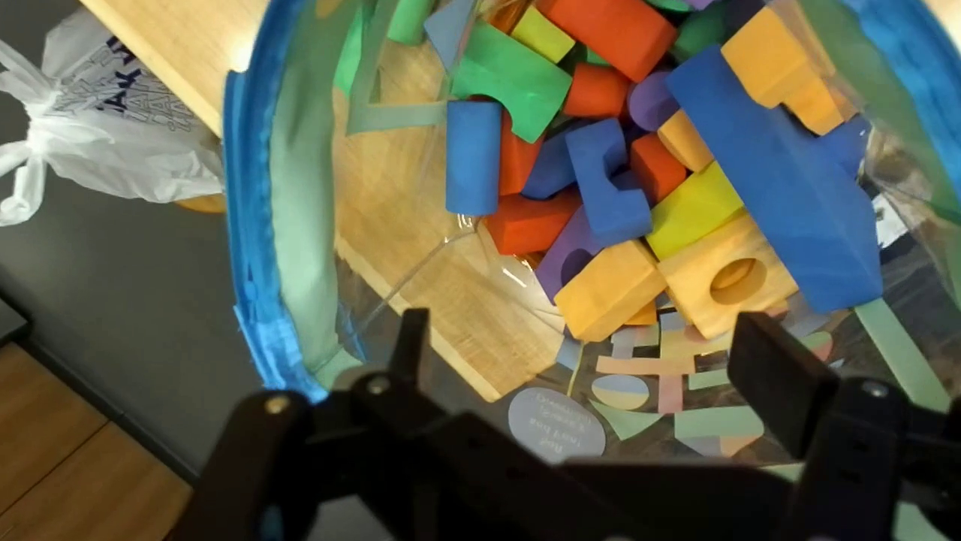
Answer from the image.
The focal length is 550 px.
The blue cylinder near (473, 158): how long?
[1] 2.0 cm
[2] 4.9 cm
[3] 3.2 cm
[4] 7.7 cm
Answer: 4
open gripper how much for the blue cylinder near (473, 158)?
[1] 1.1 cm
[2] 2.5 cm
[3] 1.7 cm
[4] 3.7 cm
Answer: 4
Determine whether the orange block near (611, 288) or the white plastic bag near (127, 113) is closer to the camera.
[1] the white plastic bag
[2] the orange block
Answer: 2
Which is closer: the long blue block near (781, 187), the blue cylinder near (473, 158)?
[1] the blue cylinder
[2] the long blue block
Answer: 2
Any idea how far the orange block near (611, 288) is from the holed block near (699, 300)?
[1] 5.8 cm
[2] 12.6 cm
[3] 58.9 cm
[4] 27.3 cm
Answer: 1
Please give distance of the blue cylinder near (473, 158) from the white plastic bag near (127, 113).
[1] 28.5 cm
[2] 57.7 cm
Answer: 2
